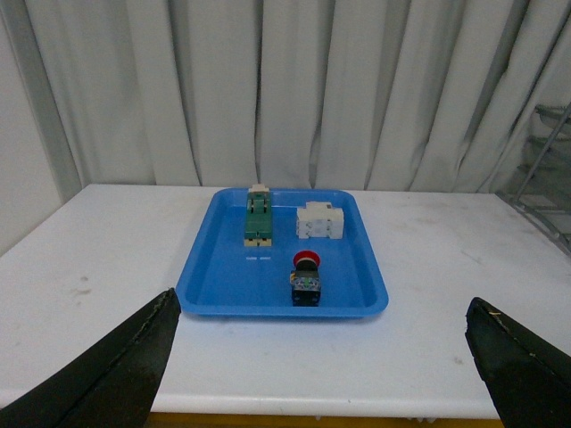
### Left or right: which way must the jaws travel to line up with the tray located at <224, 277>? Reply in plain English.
With respect to the fingers, the tray located at <224, 277> is located on the left.

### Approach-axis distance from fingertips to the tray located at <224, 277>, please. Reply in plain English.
Depth-wise, along the approach, the tray located at <224, 277> lies in front of the fingers by 31.5 cm.

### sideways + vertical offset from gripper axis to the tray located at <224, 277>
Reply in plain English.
In the gripper's frame, pointing the fingers straight at the tray located at <224, 277> calls for a shift of 9.4 cm left and 25.2 cm down.

